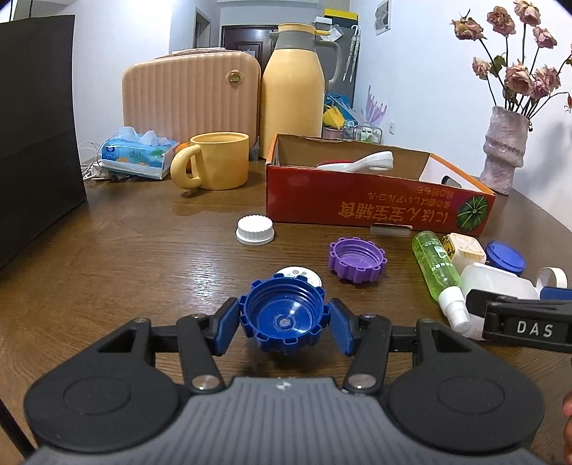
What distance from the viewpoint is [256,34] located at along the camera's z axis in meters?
3.581

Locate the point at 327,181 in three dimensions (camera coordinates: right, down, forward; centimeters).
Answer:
(4.8, -6.3, 29.0)

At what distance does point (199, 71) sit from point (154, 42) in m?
2.486

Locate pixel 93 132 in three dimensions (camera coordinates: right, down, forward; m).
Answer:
(-2.217, -1.222, 2.328)

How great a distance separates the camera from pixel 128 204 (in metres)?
0.350

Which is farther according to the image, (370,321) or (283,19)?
(283,19)

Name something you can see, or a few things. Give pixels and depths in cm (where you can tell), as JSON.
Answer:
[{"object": "red cardboard box", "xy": [375, 207], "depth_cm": 30.8}, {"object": "purple cap", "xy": [358, 259]}, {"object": "blue ridged cap", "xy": [284, 318], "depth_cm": 15.5}, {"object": "small white disc", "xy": [305, 272]}, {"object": "wooden counter", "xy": [142, 258], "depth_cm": 24.6}]

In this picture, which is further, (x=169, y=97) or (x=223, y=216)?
(x=169, y=97)

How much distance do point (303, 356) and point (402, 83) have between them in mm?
2009

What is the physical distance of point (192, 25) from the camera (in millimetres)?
2394

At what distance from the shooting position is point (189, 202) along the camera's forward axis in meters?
0.364

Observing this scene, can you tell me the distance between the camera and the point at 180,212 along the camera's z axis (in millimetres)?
337

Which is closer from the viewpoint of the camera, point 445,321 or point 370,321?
point 370,321

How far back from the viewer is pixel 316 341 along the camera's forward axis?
0.139m

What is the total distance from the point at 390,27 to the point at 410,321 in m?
2.364

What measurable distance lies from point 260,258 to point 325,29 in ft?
10.358

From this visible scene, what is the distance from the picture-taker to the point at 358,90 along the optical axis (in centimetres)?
251.6

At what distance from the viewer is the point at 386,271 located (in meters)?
0.253
